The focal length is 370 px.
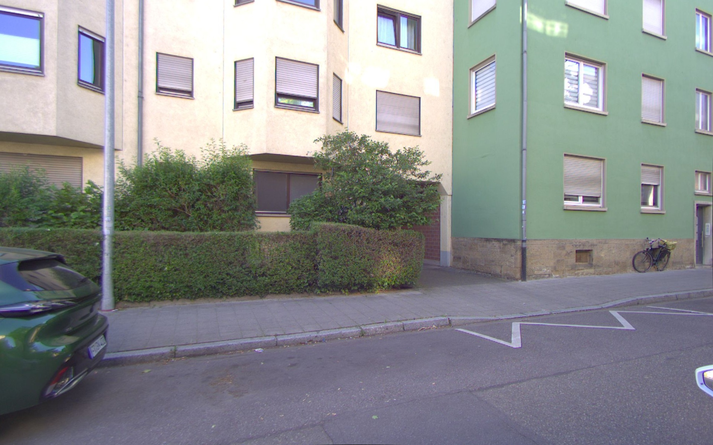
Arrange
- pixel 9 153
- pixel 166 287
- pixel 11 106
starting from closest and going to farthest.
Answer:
pixel 166 287 < pixel 11 106 < pixel 9 153

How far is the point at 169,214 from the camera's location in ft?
26.2

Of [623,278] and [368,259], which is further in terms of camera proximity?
[623,278]

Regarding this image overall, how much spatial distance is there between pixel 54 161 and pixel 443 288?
9.65 m

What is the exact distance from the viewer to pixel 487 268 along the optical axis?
37.1 ft

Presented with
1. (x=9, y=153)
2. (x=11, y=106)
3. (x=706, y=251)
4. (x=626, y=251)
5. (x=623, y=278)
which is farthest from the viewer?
(x=706, y=251)

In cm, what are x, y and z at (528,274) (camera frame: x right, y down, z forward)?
(487, 137, 1049)

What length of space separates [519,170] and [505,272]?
286cm

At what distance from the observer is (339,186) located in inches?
355

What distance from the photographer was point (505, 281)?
965cm

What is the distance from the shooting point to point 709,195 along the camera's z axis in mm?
14375

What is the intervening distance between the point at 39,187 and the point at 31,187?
0.47 meters

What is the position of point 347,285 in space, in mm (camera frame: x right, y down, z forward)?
(-269, 1305, 8209)

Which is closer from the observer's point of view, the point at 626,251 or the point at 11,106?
the point at 11,106

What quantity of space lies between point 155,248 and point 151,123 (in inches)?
163

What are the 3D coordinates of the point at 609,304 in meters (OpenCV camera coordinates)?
(5.41, 1.64, 7.88)

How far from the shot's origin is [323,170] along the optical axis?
9662 mm

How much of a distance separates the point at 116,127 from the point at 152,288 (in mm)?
4692

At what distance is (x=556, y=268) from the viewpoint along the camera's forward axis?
10969 millimetres

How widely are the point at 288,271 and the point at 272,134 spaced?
150 inches

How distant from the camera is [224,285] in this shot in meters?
7.21

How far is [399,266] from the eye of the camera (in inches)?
327
